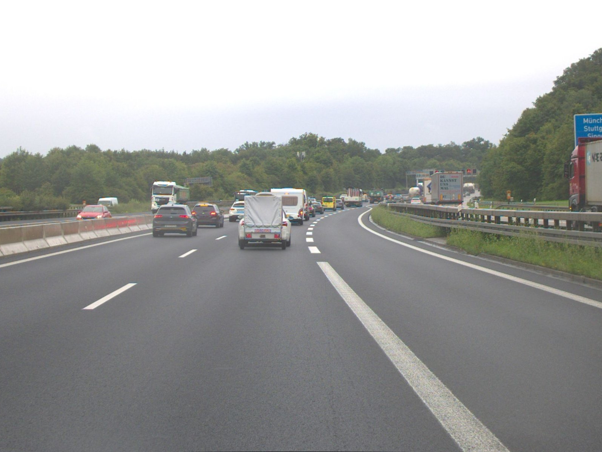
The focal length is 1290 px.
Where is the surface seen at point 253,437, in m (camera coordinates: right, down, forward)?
(-0.31, 1.38, 8.46)

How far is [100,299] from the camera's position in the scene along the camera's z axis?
20168mm

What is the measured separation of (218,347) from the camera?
1372cm

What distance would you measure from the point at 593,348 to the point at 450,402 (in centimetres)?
410

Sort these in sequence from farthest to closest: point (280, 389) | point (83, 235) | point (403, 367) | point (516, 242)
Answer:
point (83, 235)
point (516, 242)
point (403, 367)
point (280, 389)

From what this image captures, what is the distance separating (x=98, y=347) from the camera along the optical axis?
45.6 feet

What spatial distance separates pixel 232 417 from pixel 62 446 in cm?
151

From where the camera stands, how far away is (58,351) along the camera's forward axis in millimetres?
13035

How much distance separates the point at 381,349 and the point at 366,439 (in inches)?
217

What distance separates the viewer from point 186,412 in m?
9.42

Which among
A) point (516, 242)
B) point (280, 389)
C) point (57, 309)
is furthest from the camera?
point (516, 242)

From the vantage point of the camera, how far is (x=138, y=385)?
10.9 meters

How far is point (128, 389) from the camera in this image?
34.6 ft

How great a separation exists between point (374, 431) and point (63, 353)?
17.4ft

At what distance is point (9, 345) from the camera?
1378cm

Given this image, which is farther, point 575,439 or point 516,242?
point 516,242

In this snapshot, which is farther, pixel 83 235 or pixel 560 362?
pixel 83 235

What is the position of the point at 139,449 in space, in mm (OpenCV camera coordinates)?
(-1015, 1392, 8096)

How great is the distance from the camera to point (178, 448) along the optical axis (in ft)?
26.8

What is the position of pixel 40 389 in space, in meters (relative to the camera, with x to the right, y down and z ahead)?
(-2.13, 1.32, 10.52)

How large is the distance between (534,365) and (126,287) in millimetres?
12199

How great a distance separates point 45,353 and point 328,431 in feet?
16.6

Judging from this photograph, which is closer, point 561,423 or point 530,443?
point 530,443
